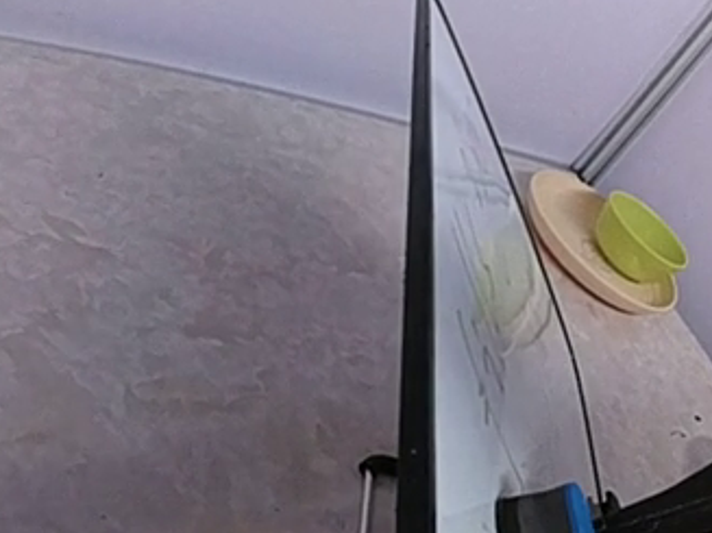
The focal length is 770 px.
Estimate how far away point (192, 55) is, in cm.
63.6
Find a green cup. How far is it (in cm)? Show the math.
Location: (658, 251)
Endpoints: (604, 210), (669, 274)
Apparent size = √((669 - 604)² + (274 - 210)²) = 91 px
Real size ≈ 9.4 cm
Distance from the camera = focal length × real size / apparent size = 770 × 9.4 / 91 = 79.5 cm
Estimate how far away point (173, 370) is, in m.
0.395
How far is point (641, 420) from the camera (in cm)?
62.5
